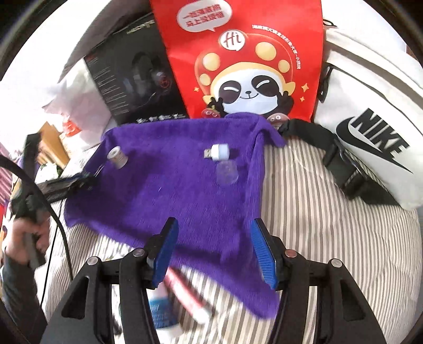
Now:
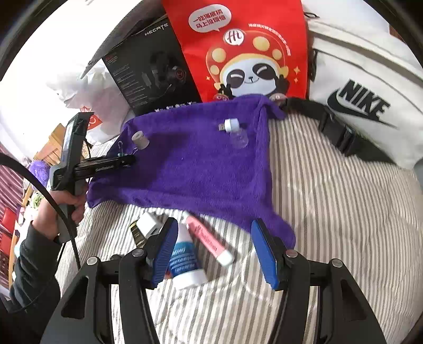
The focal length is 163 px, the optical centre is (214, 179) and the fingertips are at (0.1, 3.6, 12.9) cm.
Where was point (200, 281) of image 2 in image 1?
[175, 336]
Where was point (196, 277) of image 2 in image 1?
[170, 332]
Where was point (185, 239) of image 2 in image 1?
[160, 294]
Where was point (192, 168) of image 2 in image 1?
[170, 203]
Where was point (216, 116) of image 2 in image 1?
[203, 137]
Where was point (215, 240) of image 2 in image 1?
[191, 296]
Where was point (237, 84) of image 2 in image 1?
[231, 99]
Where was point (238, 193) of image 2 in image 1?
[221, 245]
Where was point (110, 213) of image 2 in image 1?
[86, 239]
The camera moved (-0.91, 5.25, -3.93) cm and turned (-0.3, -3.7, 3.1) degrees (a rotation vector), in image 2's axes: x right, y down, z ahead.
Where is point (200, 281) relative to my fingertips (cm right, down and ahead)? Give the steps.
In image 1: (175, 336)
Lens distortion: too large to triangulate
Depth ~ 14.0 cm
Right of the camera ~ -1.4 cm
Down from the camera ~ 10.2 cm
Offset = (right, down, depth) - fingertips = (-1.4, 10.2, 14.0) - (0.1, 3.6, 12.9) = (-1.5, 6.6, 1.1) cm
Would the fingertips close on that exact spot? no
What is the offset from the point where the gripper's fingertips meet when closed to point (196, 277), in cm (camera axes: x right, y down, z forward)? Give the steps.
In image 1: (170, 332)
Lens distortion: too large to triangulate
Depth ~ 14.0 cm
Right of the camera ~ -1.9 cm
Down from the camera ~ 9.7 cm
Offset = (right, down, depth) - fingertips = (-1.9, 9.7, 14.0) - (0.1, 3.6, 12.9) = (-2.0, 6.1, 1.1) cm
Would the fingertips close on that exact spot? no
